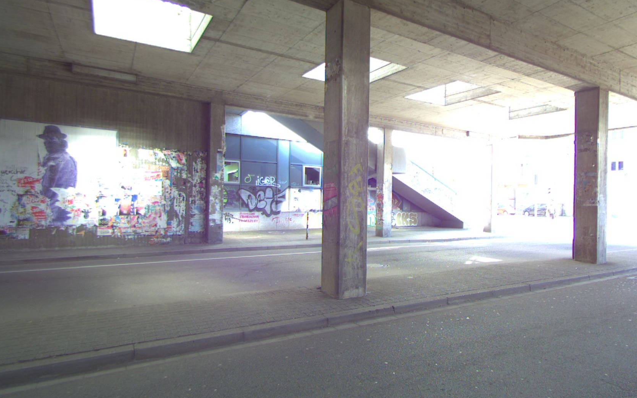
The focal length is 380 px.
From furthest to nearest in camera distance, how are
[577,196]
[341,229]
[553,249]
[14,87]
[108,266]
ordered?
1. [553,249]
2. [14,87]
3. [577,196]
4. [108,266]
5. [341,229]

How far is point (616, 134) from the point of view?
4171cm

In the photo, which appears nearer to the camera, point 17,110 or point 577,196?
point 577,196

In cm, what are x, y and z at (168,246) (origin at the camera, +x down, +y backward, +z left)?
(133, -1128, 436)

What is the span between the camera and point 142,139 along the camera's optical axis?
1168cm

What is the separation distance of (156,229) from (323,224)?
819 cm

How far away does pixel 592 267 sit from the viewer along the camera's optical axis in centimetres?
770

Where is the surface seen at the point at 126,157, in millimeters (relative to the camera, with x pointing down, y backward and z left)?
(-1181, -11516, 5678)

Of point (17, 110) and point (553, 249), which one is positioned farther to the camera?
point (553, 249)

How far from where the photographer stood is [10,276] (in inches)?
286

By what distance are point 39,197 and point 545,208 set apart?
29983 mm

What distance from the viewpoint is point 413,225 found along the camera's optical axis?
1957 cm

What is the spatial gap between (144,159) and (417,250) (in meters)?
8.62

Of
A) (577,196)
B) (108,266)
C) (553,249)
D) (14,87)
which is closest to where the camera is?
(108,266)

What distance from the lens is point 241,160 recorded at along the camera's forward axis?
54.9 feet

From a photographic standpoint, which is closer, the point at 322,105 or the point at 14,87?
the point at 322,105

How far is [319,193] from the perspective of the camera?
18.2ft

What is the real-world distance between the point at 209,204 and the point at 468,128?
42.0ft

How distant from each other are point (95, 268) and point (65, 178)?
4.05 m

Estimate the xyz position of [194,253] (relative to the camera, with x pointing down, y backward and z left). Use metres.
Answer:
(1.43, -10.43, 3.35)

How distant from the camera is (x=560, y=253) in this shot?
9.92 meters

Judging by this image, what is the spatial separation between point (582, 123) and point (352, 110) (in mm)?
6855

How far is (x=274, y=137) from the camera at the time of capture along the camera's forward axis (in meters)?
17.3
